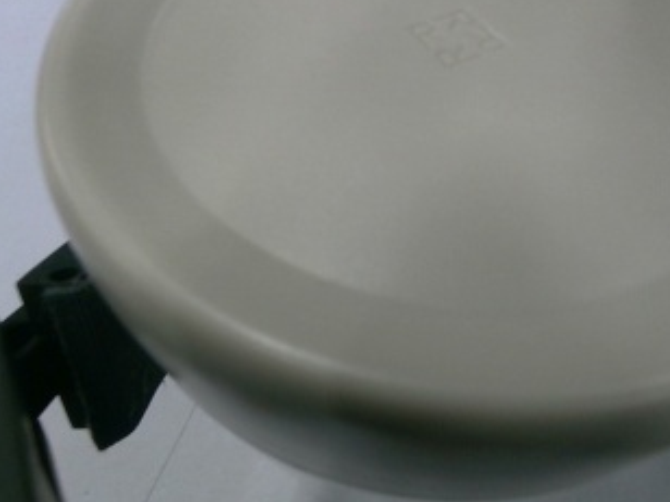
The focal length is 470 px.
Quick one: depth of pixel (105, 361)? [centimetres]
8.3
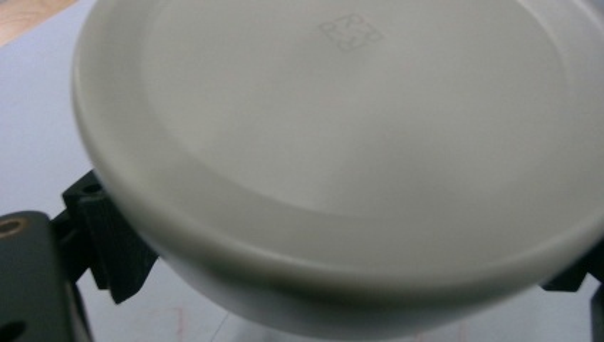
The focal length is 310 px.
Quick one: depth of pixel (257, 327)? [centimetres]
16.5
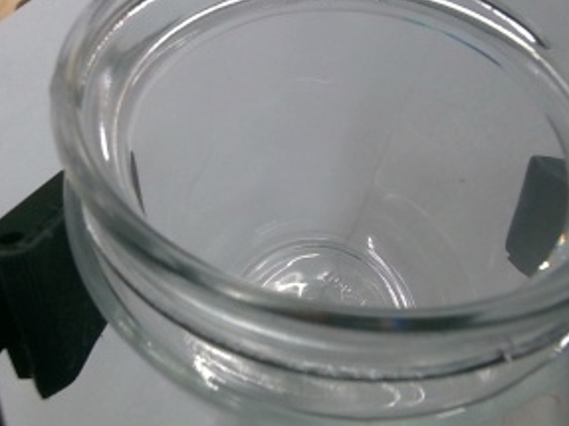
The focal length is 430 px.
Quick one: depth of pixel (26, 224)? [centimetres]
7.4
